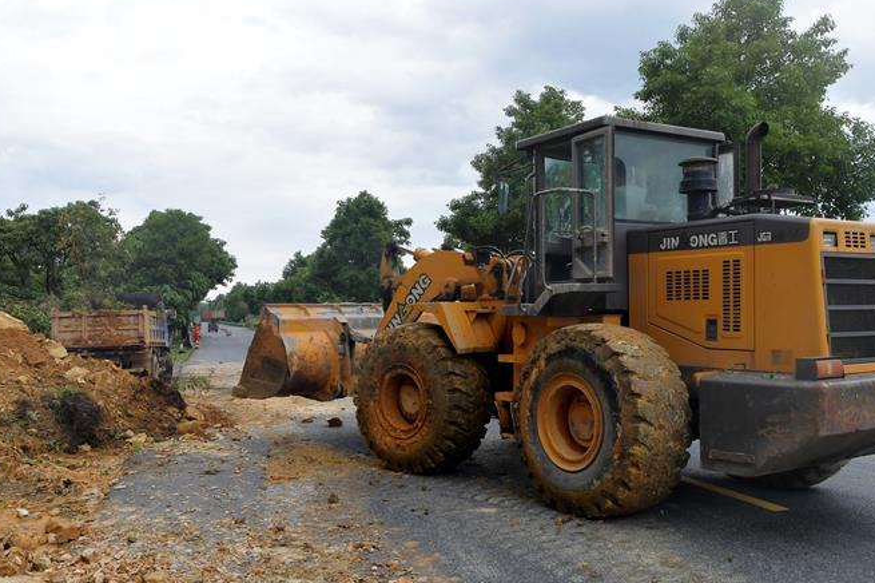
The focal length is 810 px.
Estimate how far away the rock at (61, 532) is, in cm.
558.2
